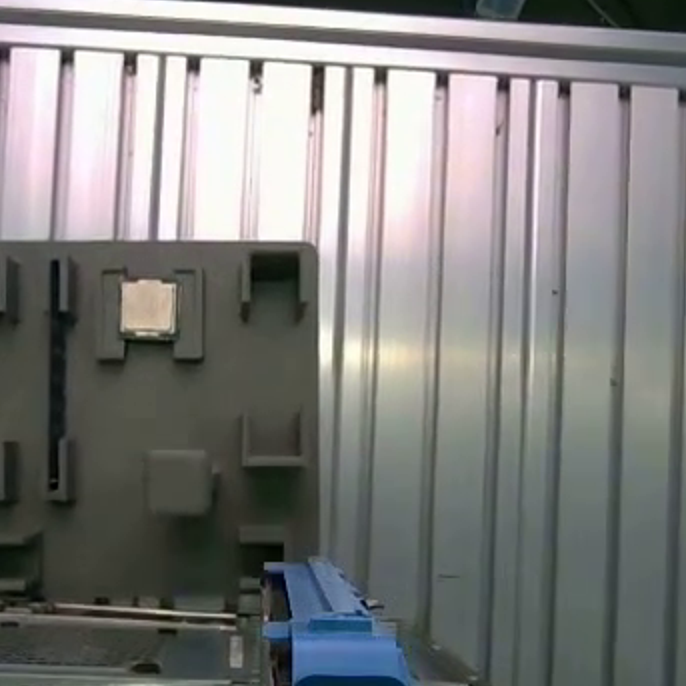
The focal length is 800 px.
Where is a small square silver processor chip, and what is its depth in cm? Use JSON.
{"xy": [149, 301], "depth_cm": 47.6}
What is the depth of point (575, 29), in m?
0.512
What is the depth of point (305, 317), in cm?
49.2
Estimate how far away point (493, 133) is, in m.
0.510
